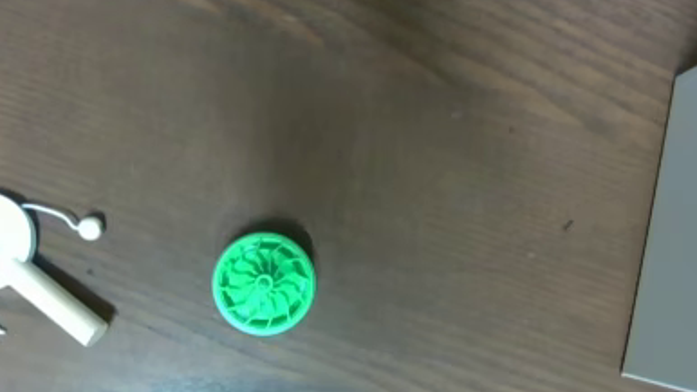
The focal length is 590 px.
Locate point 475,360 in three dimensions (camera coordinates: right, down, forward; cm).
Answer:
(7.2, 9.4, 32.8)

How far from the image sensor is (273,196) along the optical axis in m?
0.325

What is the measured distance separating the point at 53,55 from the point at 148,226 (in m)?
0.107

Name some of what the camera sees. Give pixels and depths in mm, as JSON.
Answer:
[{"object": "green round toy", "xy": [266, 282], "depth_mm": 294}]

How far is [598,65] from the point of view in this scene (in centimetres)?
36.3

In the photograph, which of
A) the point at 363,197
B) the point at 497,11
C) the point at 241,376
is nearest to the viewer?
the point at 241,376

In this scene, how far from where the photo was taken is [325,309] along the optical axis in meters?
0.320

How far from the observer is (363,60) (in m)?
0.343

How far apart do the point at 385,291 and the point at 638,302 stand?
5.98 inches

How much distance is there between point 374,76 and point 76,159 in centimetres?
17.0

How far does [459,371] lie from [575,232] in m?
0.107

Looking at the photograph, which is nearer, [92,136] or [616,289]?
[92,136]

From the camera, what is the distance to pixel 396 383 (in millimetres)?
320

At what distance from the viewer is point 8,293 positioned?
0.981 ft

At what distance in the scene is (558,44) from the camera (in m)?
0.362

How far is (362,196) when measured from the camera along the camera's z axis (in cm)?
33.2

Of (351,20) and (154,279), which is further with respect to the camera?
(351,20)

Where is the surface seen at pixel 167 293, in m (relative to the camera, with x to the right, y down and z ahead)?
(-0.097, 0.053, 0.310)
